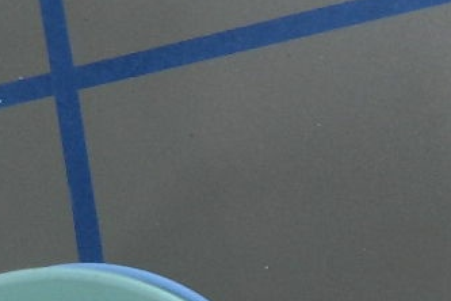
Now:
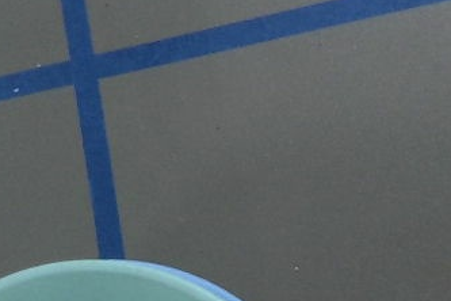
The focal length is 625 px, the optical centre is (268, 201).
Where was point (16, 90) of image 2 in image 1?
[0, 101]
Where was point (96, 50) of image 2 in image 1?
[76, 63]
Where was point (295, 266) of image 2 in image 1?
[266, 266]
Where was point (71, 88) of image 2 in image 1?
[51, 99]
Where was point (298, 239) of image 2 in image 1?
[269, 240]
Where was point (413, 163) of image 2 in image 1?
[378, 167]
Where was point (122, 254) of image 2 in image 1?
[101, 256]
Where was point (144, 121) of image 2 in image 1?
[121, 129]
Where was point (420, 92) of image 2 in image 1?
[384, 99]
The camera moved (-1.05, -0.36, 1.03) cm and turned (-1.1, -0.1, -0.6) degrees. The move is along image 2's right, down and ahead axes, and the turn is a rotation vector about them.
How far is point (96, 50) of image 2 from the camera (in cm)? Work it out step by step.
In image 1: (76, 63)
Lens distortion: small
Corrected for the turn = (76, 63) rotated by (1.1, 0.1, 0.6) degrees = (78, 48)
Disparity in x = 78 - 96 = -18 px
Pixels from centre = 78 - 268 = -190 px
Depth = (focal length × move right - pixels from centre × move ahead) / disparity = (625 × (-1.05) - (-190) × 1.03) / (-18) = (-656.25 - (-195.7)) / (-18) = -460.55 / (-18) = 25.6 cm
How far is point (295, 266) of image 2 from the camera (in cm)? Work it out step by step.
In image 1: (266, 266)
Lens distortion: small
Corrected for the turn = (266, 266) rotated by (1.1, 0.1, 0.6) degrees = (266, 254)
Disparity in x = 266 - 295 = -29 px
Pixels from centre = 266 - 268 = -2 px
Depth = (focal length × move right - pixels from centre × move ahead) / disparity = (625 × (-1.05) - (-2) × 1.03) / (-29) = (-656.25 - (-2.06)) / (-29) = -654.19 / (-29) = 22.6 cm
